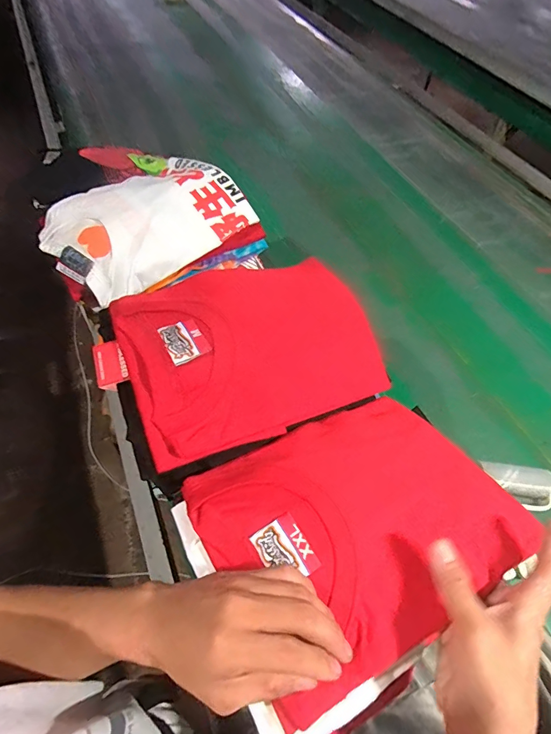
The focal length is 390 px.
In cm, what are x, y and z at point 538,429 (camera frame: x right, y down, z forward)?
(47.8, 11.4, 70.9)

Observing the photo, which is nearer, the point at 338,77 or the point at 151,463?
the point at 151,463

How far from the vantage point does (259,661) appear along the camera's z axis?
0.239m

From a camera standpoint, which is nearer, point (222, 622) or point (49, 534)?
point (222, 622)

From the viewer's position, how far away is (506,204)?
1114 millimetres

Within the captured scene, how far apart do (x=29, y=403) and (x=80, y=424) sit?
260mm

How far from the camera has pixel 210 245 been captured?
23.30 inches

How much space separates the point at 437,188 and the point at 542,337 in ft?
1.846

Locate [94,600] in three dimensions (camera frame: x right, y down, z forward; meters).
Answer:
(-0.149, 0.193, 0.322)

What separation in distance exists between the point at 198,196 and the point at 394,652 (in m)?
0.597

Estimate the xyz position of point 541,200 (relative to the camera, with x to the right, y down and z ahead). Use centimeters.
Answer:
(76.5, -48.1, 112.6)

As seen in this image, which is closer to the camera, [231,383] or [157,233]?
[231,383]

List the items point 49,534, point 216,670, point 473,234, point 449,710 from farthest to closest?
1. point 49,534
2. point 473,234
3. point 449,710
4. point 216,670

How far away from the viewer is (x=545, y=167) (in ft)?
5.256

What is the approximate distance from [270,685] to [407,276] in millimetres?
835

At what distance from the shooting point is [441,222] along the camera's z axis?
3.413 ft

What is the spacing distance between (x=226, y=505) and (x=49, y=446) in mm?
1451

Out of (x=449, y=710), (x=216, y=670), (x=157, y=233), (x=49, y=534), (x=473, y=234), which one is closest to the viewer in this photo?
(x=216, y=670)

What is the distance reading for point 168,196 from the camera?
584 millimetres

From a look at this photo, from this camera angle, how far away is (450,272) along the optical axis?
929 millimetres

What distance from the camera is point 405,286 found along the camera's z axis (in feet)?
2.930

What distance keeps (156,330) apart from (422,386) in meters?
0.555

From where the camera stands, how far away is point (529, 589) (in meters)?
0.286
